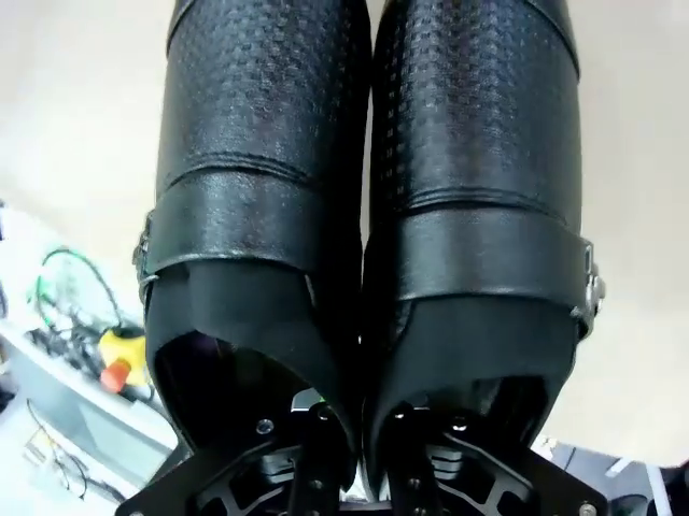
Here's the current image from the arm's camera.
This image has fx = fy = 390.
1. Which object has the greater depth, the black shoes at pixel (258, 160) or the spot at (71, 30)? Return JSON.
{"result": "spot at (71, 30)"}
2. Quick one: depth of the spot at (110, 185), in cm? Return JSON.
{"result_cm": 28.3}
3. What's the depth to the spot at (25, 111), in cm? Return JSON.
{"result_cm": 28.3}
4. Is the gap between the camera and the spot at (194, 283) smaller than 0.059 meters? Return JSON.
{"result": false}
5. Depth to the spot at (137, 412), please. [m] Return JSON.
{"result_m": 0.619}
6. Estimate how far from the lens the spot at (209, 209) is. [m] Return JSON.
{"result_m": 0.091}
